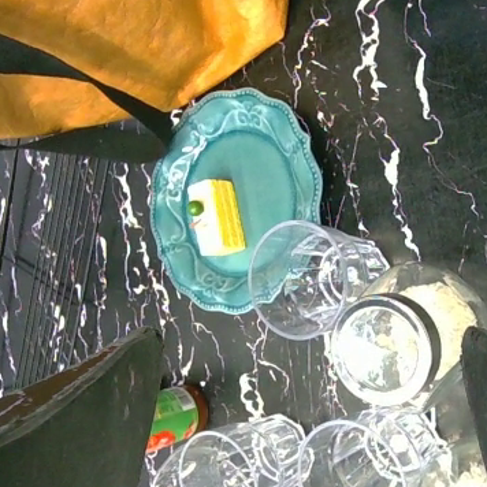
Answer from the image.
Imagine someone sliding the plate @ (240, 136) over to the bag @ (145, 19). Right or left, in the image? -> Left
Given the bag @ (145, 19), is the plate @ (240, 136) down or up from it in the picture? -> Down
